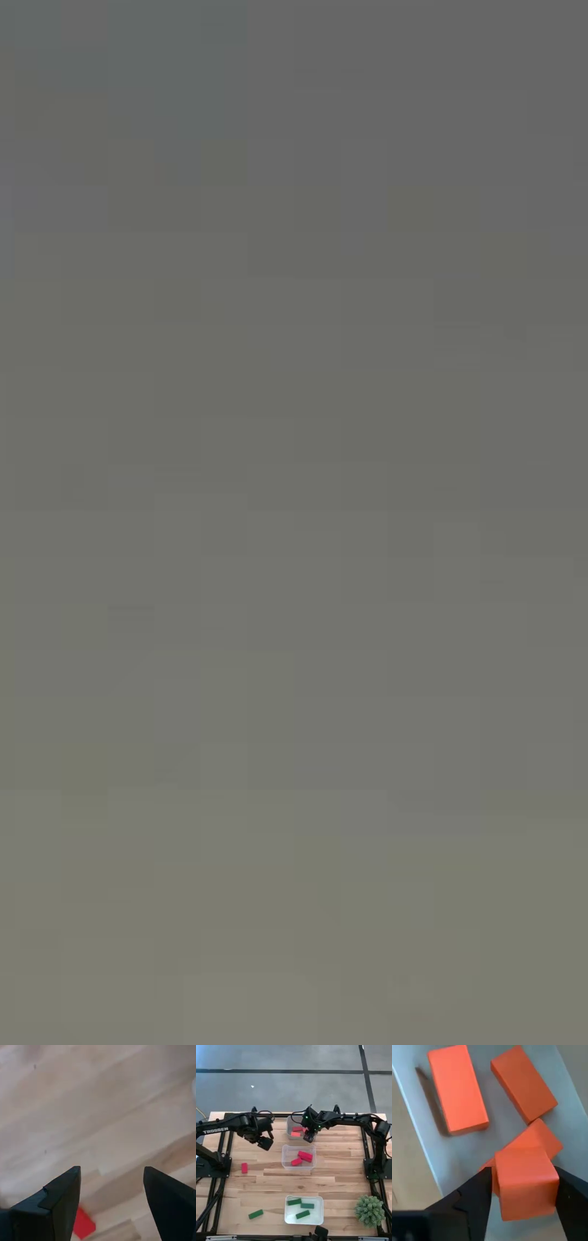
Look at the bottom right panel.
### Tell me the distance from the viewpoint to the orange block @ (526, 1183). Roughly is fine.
9 cm

